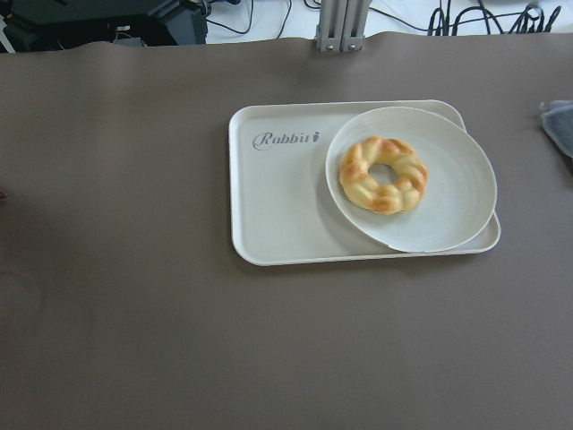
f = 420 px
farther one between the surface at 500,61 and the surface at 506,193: The surface at 500,61.
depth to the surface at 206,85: 58 centimeters.
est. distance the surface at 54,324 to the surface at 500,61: 69 centimeters.
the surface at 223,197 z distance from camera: 50 centimeters.
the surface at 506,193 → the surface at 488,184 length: 4 centimeters.
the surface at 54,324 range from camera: 42 centimeters.
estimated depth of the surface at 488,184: 50 centimeters.
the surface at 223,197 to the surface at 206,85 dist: 19 centimeters.
